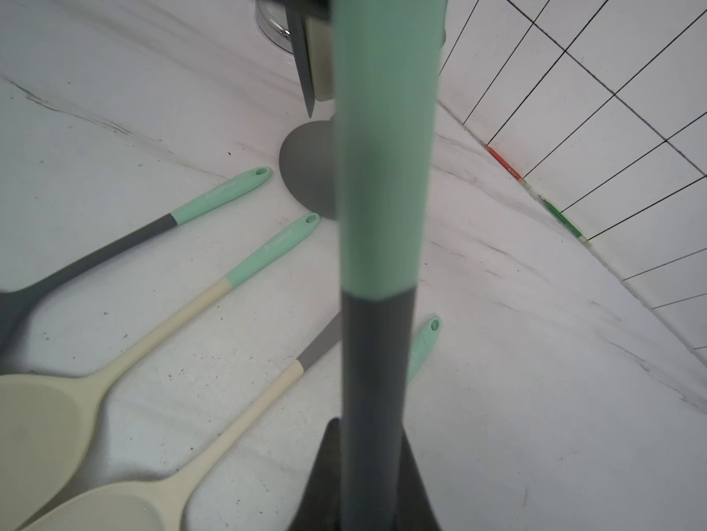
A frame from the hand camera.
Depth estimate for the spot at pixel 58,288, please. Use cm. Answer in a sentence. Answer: Measured from the camera, the spot at pixel 58,288 is 24.4 cm away.
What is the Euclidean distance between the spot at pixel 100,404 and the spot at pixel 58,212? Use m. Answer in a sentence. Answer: The direct distance between the spot at pixel 100,404 and the spot at pixel 58,212 works out to 0.162 m.
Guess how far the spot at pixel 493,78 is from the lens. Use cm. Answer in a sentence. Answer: Seen from the camera, the spot at pixel 493,78 lies at a depth of 43.2 cm.
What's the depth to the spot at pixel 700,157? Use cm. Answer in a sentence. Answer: The distance from the camera to the spot at pixel 700,157 is 31.9 cm.
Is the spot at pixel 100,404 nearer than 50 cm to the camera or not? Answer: yes
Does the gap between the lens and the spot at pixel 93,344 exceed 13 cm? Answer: yes
